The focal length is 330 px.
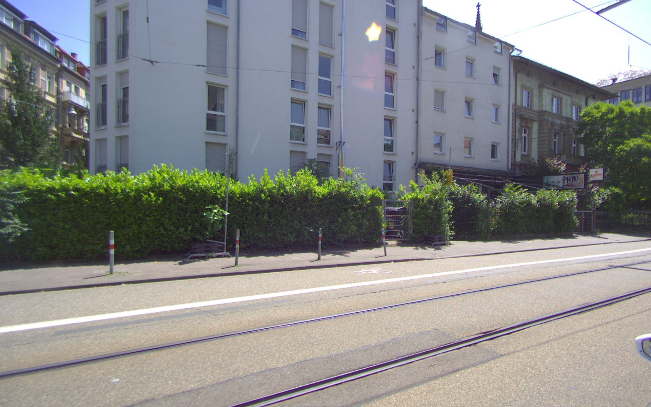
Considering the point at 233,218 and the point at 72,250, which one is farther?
the point at 233,218

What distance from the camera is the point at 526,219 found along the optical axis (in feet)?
60.0

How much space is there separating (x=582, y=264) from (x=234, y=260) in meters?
9.33

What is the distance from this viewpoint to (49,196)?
804 cm

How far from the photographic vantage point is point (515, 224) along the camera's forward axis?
17.7 metres

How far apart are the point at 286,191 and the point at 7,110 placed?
25833 millimetres

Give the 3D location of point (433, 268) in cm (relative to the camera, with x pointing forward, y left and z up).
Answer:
(827, -261, -149)

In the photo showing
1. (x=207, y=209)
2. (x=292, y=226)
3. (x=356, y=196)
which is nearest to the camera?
(x=207, y=209)

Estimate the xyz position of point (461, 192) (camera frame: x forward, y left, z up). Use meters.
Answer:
(17.85, -7.15, 0.67)

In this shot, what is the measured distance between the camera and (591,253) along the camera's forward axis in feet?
38.1

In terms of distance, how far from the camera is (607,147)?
2564cm

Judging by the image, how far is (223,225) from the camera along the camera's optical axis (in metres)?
9.94

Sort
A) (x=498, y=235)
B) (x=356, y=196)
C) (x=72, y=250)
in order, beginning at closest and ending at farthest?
1. (x=72, y=250)
2. (x=356, y=196)
3. (x=498, y=235)

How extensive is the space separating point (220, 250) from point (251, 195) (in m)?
1.91

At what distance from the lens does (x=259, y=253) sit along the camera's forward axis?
10044 mm

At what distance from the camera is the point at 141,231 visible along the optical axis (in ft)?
29.7

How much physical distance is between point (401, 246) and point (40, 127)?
28.5 meters

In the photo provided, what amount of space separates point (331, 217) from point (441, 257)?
3997mm

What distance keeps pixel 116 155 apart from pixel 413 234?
13.3 m

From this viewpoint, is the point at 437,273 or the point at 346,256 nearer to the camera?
the point at 437,273

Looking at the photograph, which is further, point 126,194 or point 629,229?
point 629,229

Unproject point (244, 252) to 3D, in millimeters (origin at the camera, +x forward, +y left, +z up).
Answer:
(10287, 2581, -1382)

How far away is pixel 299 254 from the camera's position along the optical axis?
10177mm
